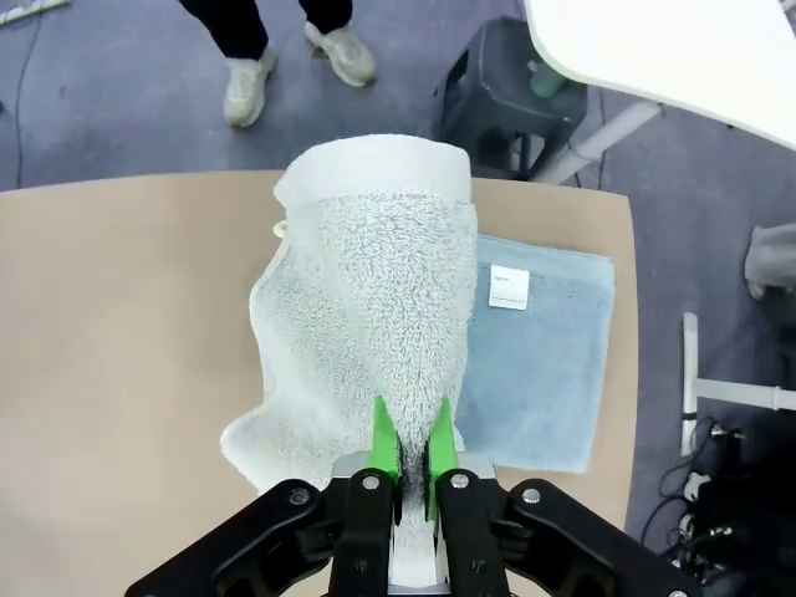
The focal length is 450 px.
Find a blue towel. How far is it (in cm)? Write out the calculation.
Location: (531, 391)
Edges: (521, 468), (548, 249)
Size in pixels = sqrt((548 - 521)^2 + (468 - 249)^2) = 221 px
True size: about 17.6 cm
Distance = focal length * true size / size in pixels = 450 * 17.6 / 221 = 35.8 cm
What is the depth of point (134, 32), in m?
1.190
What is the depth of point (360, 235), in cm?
13.4
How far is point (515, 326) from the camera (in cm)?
34.2
